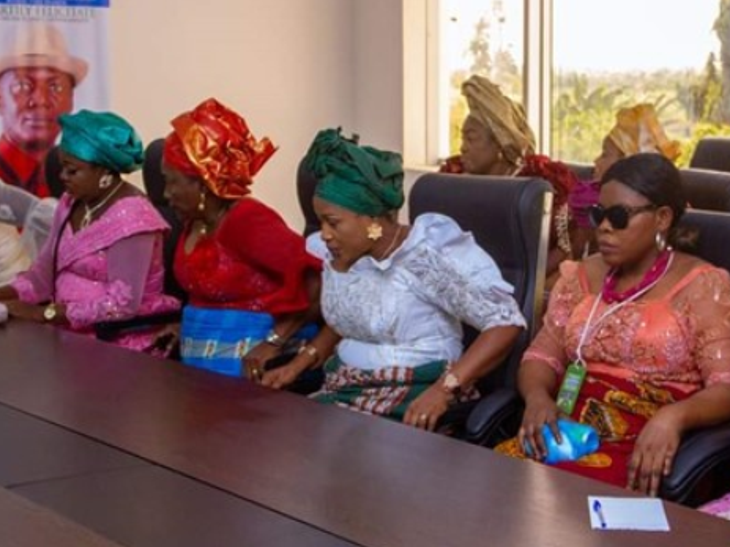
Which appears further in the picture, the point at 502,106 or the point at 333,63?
the point at 333,63

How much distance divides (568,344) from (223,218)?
114cm

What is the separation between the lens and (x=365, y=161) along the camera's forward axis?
3.25 m

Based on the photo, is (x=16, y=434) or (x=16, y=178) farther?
(x=16, y=178)

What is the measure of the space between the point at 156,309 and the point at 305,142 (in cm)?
444

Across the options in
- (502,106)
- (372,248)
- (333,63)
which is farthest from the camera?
(333,63)

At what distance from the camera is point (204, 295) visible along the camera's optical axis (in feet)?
12.6

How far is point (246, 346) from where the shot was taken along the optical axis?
3807 mm

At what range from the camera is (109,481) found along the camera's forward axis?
2247 mm

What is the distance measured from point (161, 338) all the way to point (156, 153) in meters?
1.03

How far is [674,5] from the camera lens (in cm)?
704

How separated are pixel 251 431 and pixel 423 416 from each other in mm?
627

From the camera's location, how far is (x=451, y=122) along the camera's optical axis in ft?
27.4

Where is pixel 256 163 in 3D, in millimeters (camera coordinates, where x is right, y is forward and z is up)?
(-299, 3845, 304)

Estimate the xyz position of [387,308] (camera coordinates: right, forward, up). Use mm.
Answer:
(53, 3333, -83)

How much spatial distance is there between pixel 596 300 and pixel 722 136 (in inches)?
151

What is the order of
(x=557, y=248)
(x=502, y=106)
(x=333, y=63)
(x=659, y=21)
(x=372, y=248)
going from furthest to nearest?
(x=333, y=63) > (x=659, y=21) > (x=502, y=106) > (x=557, y=248) > (x=372, y=248)

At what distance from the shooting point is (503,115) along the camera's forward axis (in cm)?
526

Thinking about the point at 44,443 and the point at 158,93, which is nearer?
the point at 44,443

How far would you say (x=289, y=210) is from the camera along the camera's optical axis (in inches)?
332

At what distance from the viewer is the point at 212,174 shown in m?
3.74

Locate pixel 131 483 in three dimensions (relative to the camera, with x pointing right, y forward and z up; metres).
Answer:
(-0.37, 2.24, -0.33)

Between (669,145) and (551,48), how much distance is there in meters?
2.08
